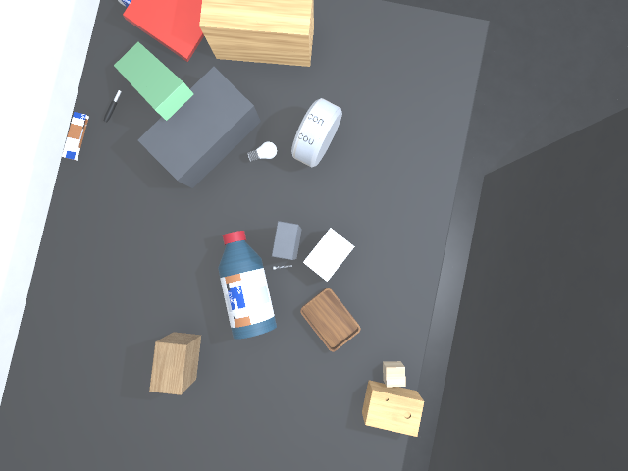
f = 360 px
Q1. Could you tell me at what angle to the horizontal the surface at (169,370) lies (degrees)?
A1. Around 0 degrees.

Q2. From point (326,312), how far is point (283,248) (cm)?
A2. Around 13.3 centimetres.

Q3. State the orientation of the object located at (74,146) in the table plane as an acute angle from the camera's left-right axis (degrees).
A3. Around 76 degrees.

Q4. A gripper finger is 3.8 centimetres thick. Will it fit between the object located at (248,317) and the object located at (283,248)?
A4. No.

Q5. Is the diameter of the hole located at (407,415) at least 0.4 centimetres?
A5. Yes.

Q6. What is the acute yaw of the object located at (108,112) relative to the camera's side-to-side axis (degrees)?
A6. Around 66 degrees.

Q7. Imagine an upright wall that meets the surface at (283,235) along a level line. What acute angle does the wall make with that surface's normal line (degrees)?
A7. Around 0 degrees.

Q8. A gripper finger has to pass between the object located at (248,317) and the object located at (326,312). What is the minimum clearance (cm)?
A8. Around 3.6 centimetres.

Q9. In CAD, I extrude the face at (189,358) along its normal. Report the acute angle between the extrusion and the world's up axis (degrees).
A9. Around 89 degrees.

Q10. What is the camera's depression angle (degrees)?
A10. Around 87 degrees.

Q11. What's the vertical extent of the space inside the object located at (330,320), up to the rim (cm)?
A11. Around 1.3 centimetres.

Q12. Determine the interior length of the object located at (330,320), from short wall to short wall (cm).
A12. Around 7.0 centimetres.

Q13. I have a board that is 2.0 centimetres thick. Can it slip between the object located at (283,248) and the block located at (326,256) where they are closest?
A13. No.

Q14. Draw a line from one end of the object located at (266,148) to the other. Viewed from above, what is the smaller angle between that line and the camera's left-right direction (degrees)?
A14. Around 19 degrees.

